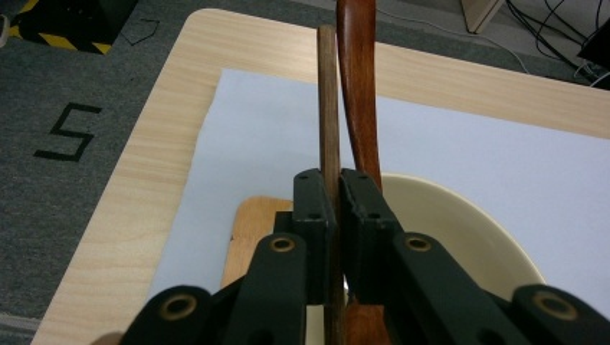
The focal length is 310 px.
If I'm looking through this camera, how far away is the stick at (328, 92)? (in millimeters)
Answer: about 95 mm
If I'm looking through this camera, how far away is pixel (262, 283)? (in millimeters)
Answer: about 59 mm
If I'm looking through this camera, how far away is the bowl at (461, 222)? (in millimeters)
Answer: about 141 mm
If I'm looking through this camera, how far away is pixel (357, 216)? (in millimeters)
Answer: about 79 mm
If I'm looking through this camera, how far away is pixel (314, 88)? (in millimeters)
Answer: about 253 mm
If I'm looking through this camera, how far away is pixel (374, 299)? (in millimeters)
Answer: about 80 mm
